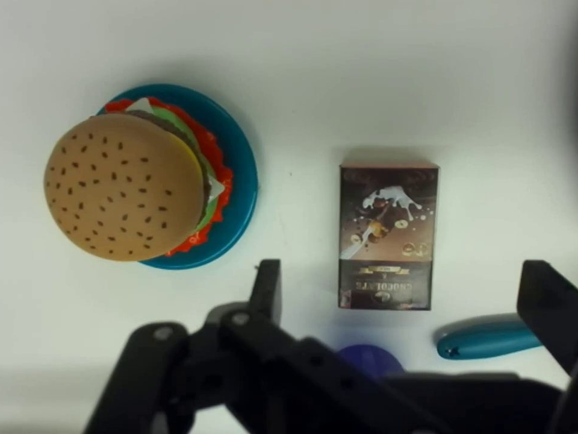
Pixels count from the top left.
Work out how far the teal handle at (x=486, y=342) is from the camera's viewpoint. (Unit: cm) 23.3 cm
What's the range from the camera to the chocolate box at (x=386, y=235) (cm)? 22.0 cm
Which would the camera see as farther away: point (x=204, y=123) or point (x=90, y=328)? Point (x=90, y=328)
How far away does point (x=273, y=75) sit from the point where this was shot (cm)? 23.0 cm
Give me the depth of point (x=368, y=194). (Unit: cm) 21.8 cm
Which has more distance from the camera: point (x=305, y=154) or point (x=141, y=374)? Point (x=305, y=154)
i need the depth for point (x=102, y=376)
(Unit: cm) 28.0 cm
